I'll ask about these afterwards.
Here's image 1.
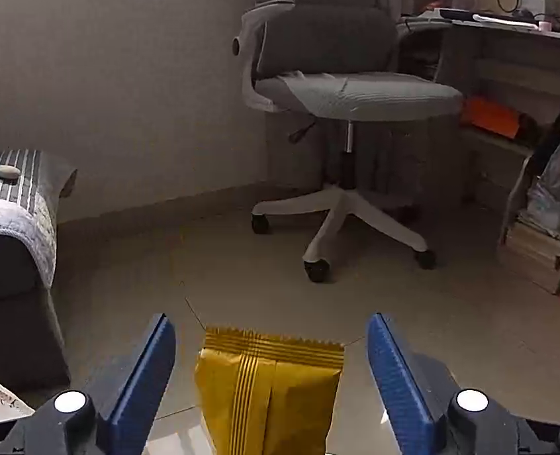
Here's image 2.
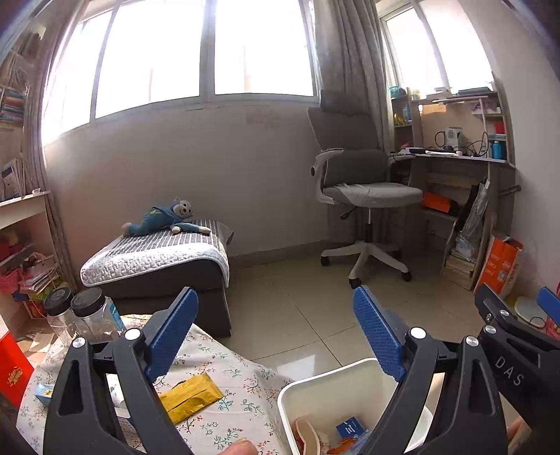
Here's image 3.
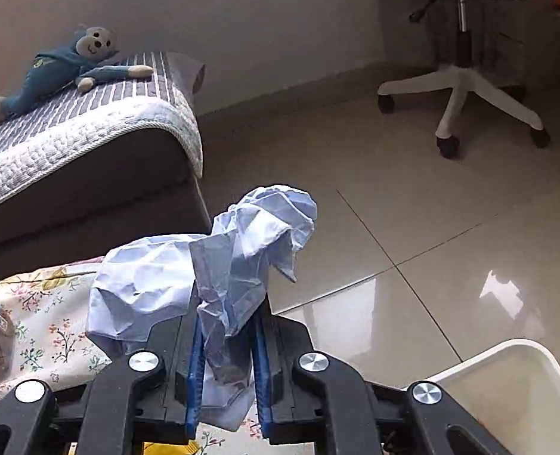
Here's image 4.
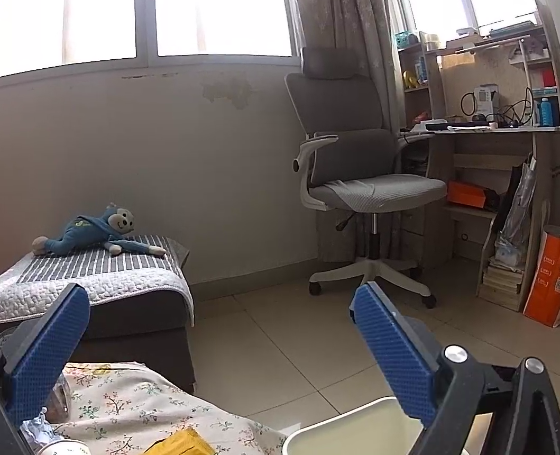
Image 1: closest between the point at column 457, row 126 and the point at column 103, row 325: point at column 103, row 325
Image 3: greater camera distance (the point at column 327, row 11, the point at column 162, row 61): point at column 327, row 11
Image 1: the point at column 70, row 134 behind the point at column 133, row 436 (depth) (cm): 99.2
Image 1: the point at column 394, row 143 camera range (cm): 139.7
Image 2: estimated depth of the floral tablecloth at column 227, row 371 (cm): 34.6
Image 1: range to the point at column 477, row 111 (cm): 126.5
